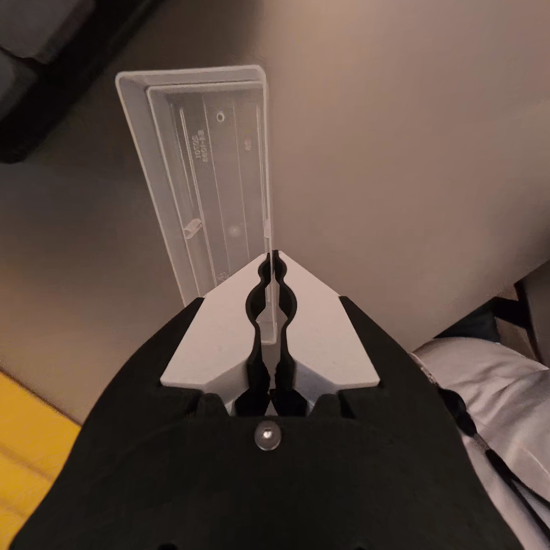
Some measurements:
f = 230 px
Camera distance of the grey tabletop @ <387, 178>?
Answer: 19.8 centimetres.
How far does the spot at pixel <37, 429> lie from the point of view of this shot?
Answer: 22.4 centimetres.
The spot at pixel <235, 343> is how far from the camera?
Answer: 7.6 centimetres.
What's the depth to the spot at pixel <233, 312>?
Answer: 8.8 centimetres.
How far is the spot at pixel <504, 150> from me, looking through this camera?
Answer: 19.4 centimetres.
